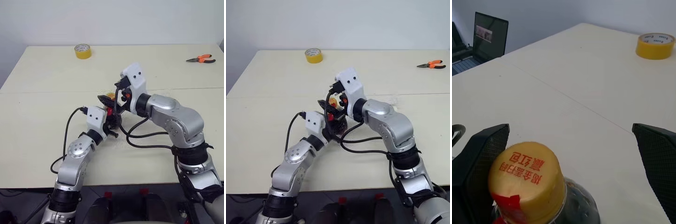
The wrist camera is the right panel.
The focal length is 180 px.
Say the depth of the yellow cap at <527, 180>. A rough figure will do. Looks like 7 centimeters.
Can you tell how far point <531, 160> is from the camera? A rough figure will do. Depth: 7 centimeters.
what is distance of the laptop at <489, 37> to the camera
A rough figure will do. The camera is 85 centimeters from the laptop at <489, 37>.
Could you check if point <551, 213> is closer to the camera than 3 centimeters? Answer yes or no. No.
